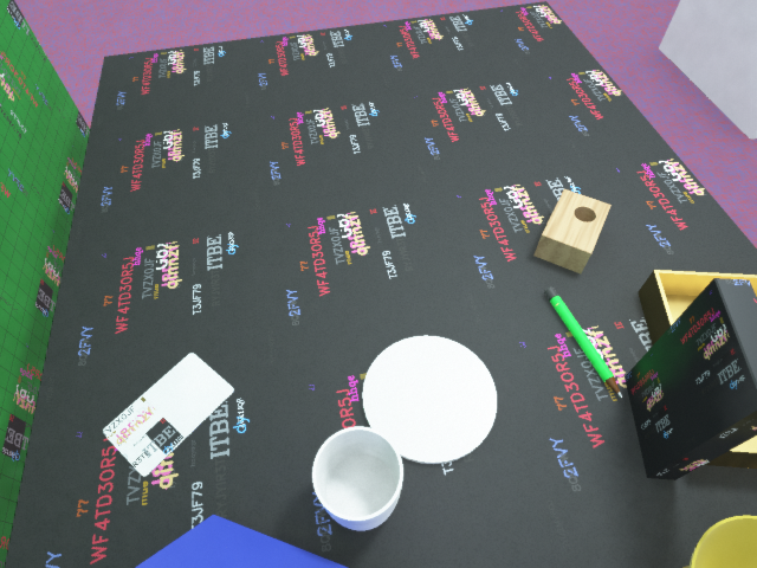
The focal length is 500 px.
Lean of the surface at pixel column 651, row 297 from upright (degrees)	0
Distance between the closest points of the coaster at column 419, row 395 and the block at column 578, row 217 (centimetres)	12
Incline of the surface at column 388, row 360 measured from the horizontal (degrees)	0
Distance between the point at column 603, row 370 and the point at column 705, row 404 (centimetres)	10
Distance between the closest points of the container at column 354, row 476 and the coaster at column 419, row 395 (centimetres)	1
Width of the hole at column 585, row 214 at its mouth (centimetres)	2
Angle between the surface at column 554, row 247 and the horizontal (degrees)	90
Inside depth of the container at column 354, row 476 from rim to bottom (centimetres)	4
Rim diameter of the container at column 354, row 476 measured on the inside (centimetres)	5
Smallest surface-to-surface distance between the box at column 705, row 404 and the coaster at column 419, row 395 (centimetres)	10
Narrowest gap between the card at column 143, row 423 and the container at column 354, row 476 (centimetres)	10
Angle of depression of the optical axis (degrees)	55
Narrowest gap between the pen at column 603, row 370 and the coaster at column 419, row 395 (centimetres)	8
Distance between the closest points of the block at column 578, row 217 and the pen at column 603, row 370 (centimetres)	3
